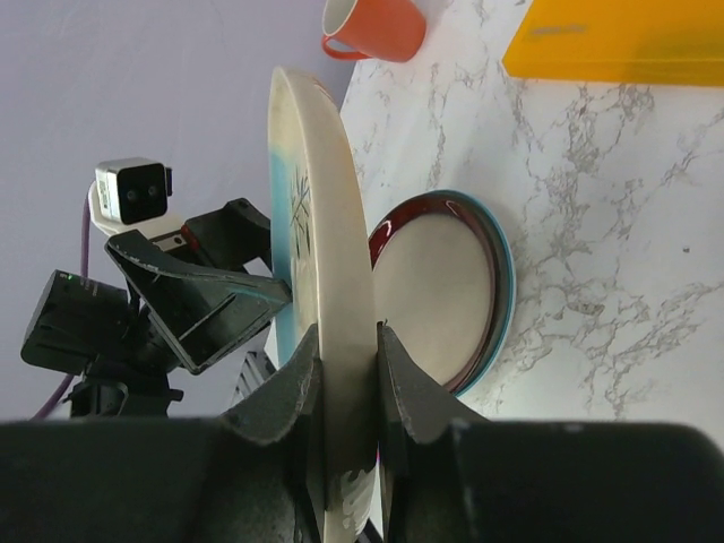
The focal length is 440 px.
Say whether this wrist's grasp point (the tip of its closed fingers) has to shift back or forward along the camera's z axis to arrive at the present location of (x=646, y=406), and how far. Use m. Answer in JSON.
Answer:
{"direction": "forward", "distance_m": 0.124}

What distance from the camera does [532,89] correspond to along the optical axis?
15.07 inches

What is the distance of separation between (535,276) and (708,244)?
0.377 feet

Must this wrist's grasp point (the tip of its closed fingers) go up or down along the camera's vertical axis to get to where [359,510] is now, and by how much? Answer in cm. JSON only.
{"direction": "down", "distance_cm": 4.3}

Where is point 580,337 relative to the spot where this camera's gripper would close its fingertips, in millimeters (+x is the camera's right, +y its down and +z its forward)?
(159, 26, 164)

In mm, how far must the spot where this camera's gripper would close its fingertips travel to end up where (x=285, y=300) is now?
101

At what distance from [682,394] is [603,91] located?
220mm

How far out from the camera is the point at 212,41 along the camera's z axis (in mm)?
600

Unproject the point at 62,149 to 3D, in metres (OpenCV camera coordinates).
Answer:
(-0.382, -0.158, 0.562)

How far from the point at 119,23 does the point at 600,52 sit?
545 millimetres

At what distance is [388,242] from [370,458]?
1.224 feet

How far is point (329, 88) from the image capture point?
2.300 ft

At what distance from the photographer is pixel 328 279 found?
0.112m

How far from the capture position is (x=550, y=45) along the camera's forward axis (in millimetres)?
349

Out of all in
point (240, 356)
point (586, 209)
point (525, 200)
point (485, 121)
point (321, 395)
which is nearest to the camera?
point (321, 395)

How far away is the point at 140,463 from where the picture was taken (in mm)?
32

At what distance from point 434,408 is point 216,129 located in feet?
2.136

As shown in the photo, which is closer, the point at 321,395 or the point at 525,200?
the point at 321,395

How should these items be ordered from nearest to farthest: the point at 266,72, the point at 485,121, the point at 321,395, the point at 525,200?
the point at 321,395, the point at 525,200, the point at 485,121, the point at 266,72

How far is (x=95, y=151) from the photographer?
580 mm

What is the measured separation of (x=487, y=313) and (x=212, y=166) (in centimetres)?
48.3

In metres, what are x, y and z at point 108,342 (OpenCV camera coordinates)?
(-0.189, 0.052, 0.330)

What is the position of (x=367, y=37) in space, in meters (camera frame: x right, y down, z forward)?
(0.008, -0.264, 0.495)

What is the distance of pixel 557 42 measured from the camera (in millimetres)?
345

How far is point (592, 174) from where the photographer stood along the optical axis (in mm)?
326

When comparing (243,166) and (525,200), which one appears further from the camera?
(243,166)
